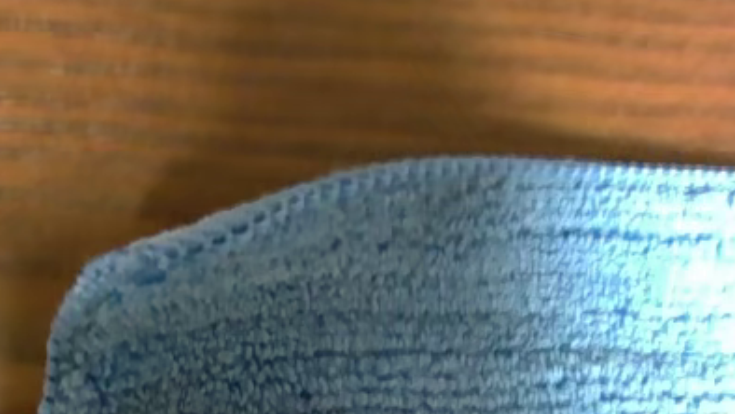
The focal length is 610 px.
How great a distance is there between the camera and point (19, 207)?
0.286 ft

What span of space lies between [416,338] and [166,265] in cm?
4.2

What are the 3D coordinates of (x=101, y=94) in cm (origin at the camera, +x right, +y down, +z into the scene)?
(-4.2, -1.8, 9.3)

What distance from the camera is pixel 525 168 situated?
0.346ft

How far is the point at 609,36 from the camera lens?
0.121m

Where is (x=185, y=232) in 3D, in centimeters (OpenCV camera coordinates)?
(-2.9, 0.4, 9.2)

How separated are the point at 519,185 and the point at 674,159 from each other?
38mm

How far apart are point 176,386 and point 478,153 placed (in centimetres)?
6.5

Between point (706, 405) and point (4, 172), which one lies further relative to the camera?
point (706, 405)

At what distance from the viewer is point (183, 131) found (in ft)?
0.315

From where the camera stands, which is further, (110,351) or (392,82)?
(392,82)

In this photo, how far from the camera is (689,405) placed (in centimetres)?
11.2

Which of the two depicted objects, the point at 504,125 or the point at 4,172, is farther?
the point at 504,125

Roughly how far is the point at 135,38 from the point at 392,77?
0.043m

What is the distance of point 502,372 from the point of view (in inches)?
4.04

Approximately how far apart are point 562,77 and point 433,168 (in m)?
0.034

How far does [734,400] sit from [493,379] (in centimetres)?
4.7

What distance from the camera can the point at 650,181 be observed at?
0.369 ft

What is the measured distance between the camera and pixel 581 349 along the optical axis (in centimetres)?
10.6

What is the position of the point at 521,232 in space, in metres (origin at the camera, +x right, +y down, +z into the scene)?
(0.025, 0.004, 0.105)

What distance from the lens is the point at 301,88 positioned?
10.2 centimetres
